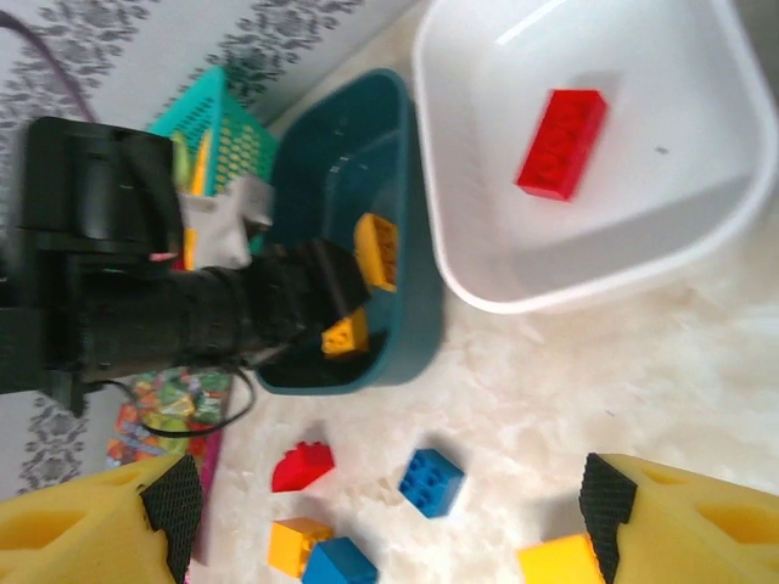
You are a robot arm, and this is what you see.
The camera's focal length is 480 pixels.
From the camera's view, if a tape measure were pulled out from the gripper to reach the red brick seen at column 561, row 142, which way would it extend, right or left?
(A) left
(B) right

B

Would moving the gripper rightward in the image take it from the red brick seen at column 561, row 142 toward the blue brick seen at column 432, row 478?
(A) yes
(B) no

B

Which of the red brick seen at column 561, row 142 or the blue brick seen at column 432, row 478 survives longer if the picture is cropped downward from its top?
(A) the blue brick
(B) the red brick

A

